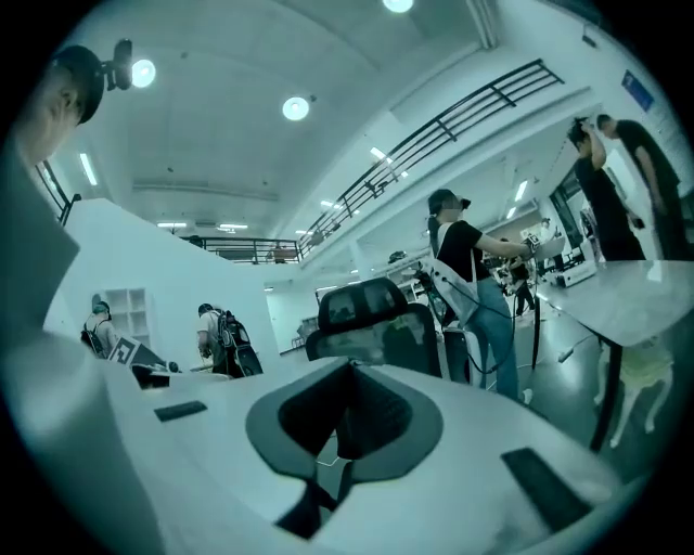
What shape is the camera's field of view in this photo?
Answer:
It is roughly circular, with black corners.
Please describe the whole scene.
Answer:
The photo looks across a large white room with a high ceiling, bright round lights and an upper level with dark railings. Several people are standing in the room, some wearing caps or backpacks, and a chair with a dark mesh back is near the middle. In the foreground, dark gripper jaws sit over a pale surface.
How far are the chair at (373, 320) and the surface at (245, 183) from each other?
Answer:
About 6.64 metres apart.
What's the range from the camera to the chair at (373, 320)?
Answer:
0.65 metres, roughly.
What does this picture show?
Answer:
It is a fisheye view of a bright indoor workspace with several people standing around tables, seen past the jaws of a gripper.
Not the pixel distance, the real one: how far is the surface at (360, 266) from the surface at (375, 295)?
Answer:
Best guess: 2.76 metres.
